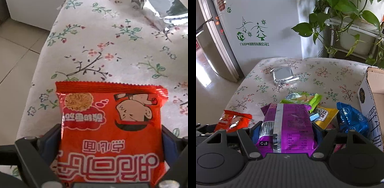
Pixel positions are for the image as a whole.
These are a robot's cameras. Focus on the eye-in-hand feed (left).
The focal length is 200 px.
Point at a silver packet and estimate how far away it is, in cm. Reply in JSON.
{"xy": [166, 11], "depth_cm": 25.9}
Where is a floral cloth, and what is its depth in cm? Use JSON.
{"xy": [113, 40], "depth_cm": 24.4}
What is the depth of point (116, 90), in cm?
15.0
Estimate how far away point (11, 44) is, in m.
0.62
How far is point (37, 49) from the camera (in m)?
0.61
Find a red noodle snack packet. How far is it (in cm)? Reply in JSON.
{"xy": [110, 131], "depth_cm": 12.9}
